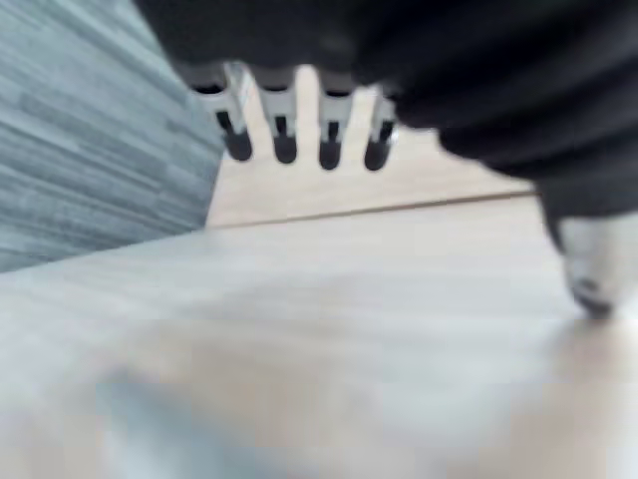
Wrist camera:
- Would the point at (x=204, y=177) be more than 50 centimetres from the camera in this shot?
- yes
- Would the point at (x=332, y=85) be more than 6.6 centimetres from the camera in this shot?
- yes
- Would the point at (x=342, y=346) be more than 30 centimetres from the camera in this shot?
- no
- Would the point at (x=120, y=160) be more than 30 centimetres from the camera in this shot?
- yes
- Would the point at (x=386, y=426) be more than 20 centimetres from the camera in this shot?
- no
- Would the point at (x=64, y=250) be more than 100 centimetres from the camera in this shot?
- no
